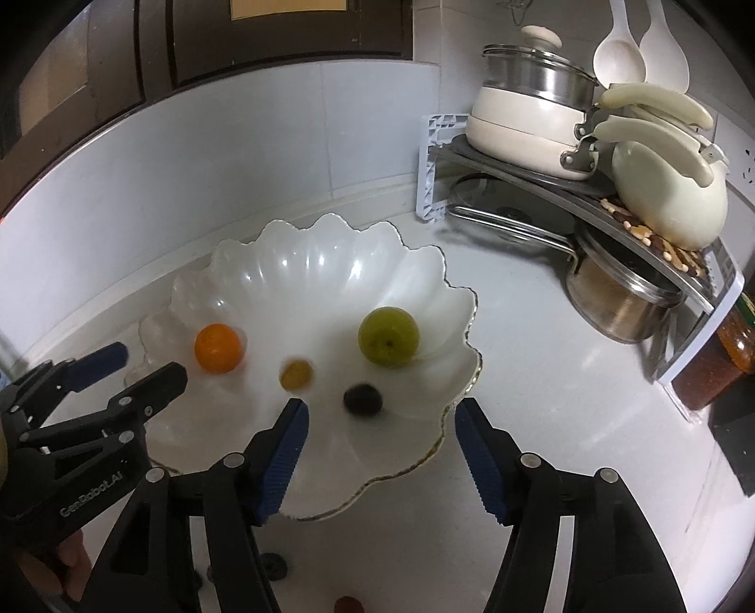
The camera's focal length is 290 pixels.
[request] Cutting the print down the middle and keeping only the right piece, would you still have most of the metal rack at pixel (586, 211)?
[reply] yes
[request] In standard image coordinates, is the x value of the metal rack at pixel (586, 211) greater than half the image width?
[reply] yes
